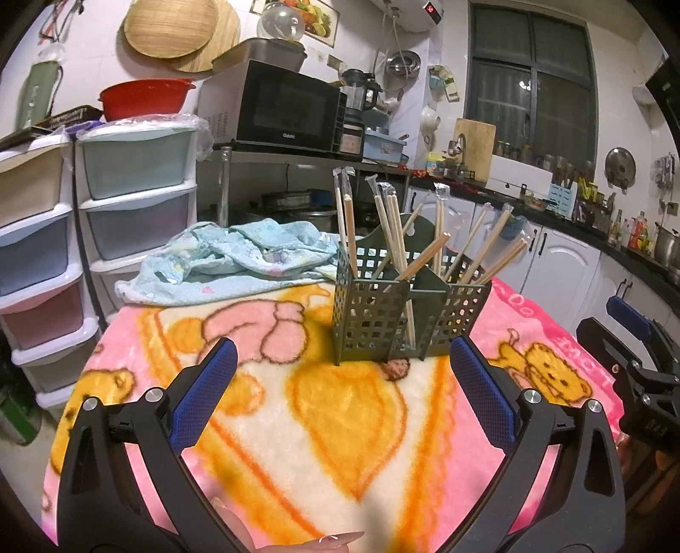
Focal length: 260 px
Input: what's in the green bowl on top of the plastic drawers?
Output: the bowl there is red, and its contents aren't visible.
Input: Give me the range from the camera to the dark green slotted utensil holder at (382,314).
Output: 26.5 cm
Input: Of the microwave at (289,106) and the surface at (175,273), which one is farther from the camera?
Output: The microwave at (289,106)
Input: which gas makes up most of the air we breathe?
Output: nitrogen
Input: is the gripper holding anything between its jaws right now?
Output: no, the space between the jaws is empty.
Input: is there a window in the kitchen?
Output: yes, there's a tall dark-framed window on the back wall.
